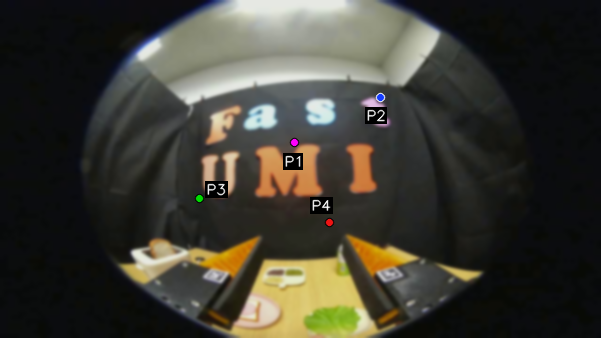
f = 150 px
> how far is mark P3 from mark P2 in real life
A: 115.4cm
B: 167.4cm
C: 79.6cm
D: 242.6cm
B: 167.4cm
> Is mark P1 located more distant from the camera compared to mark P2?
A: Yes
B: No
B: No
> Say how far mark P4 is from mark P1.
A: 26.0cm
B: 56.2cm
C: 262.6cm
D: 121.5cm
B: 56.2cm
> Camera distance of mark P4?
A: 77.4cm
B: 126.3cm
A: 77.4cm
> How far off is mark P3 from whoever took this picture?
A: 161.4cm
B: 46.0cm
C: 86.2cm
C: 86.2cm
